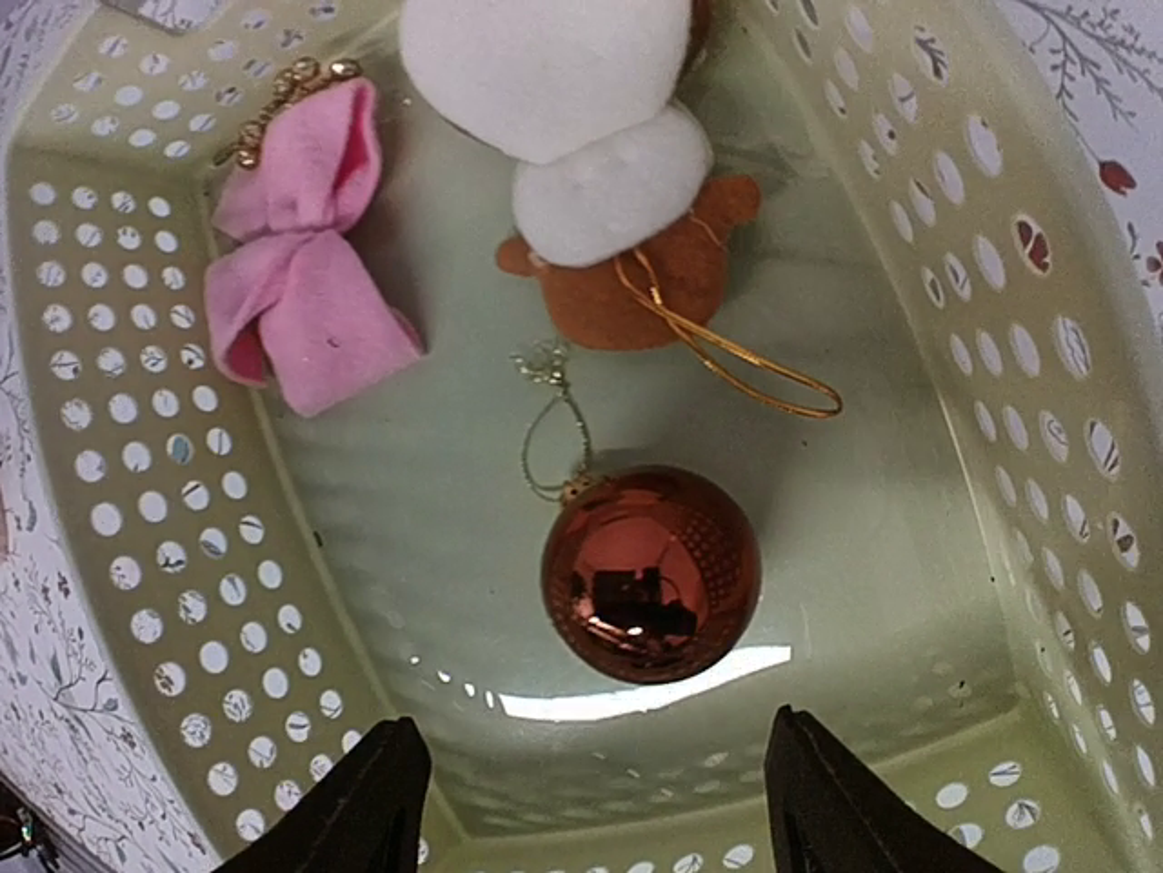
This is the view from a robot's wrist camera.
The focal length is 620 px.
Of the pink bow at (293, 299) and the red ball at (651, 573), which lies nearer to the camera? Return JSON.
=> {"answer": "red ball"}
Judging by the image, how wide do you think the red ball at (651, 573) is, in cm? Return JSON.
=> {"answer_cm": 4.6}
